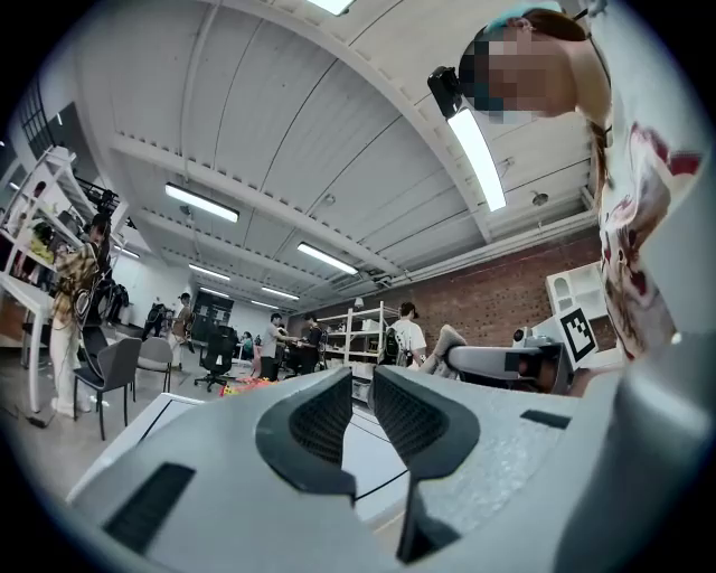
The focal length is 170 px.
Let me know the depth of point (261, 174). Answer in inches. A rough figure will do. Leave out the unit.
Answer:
71
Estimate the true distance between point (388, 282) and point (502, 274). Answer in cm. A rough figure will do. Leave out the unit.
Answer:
226
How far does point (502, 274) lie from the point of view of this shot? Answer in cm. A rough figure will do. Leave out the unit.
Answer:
231
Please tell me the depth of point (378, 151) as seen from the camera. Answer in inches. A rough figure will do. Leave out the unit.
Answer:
61
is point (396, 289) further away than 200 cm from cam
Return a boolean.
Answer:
true
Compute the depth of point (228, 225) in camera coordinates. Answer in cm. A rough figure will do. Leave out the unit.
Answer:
276
